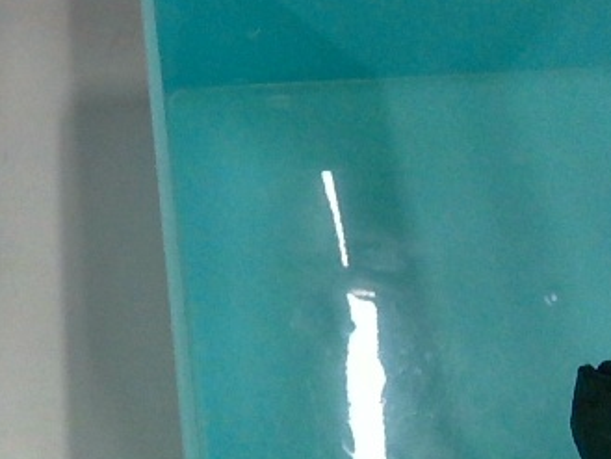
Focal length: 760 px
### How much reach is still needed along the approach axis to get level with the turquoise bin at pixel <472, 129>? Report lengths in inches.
9.0 in

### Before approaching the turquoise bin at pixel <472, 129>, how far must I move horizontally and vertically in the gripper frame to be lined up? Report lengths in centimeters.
11.0 cm right, then 6.0 cm down

